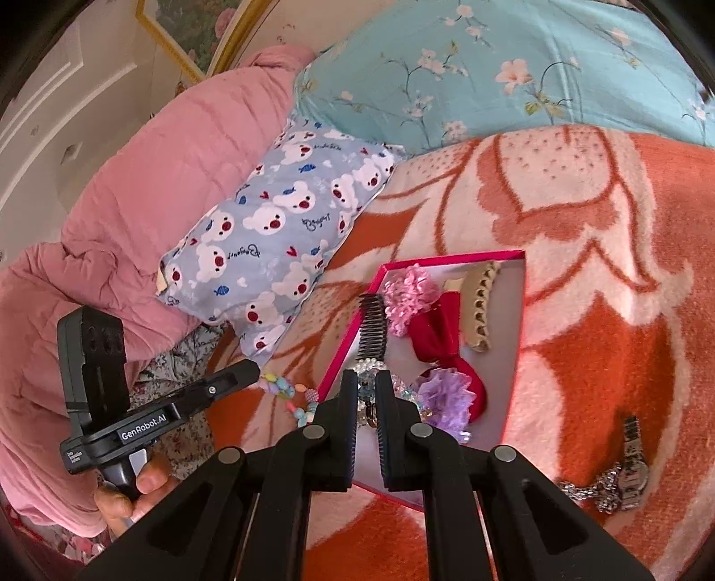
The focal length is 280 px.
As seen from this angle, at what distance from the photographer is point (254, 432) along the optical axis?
36.5cm

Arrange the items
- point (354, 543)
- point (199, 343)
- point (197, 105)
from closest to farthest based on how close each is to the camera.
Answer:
point (354, 543) < point (197, 105) < point (199, 343)

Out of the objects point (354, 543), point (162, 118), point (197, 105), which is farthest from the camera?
point (197, 105)

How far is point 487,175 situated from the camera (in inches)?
15.61

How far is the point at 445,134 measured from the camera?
17.83 inches

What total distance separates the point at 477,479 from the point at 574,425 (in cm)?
19.1

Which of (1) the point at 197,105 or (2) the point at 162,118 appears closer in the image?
(2) the point at 162,118

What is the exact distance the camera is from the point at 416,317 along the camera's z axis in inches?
11.71

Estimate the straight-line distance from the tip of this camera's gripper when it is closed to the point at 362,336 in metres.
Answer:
0.231

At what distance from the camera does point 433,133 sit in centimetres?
46.9

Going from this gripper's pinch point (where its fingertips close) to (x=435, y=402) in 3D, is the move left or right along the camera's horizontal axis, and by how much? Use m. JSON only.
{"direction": "right", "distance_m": 0.059}

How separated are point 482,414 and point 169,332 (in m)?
0.564

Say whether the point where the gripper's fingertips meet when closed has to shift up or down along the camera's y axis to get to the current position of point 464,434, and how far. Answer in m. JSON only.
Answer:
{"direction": "down", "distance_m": 0.069}

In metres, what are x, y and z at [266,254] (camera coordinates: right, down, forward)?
(-0.167, -0.091, 0.454)

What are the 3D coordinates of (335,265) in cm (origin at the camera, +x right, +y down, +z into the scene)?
(-5.4, -8.2, 53.7)

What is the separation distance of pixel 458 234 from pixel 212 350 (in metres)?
0.626

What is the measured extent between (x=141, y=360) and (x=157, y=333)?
9.3 centimetres

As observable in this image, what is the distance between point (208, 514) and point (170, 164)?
61.2 cm

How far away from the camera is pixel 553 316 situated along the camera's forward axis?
0.783 ft

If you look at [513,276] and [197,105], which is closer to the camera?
[513,276]

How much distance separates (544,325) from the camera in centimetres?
23.9

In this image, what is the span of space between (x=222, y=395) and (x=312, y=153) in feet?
1.635

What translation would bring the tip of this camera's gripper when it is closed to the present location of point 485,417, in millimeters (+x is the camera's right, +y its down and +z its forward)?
(109, 63, 88)

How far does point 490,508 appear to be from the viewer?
5.5cm

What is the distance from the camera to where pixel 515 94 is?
30.3 centimetres

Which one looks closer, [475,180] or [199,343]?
[475,180]

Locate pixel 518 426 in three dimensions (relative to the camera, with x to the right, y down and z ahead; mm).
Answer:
(139, 106, 201)
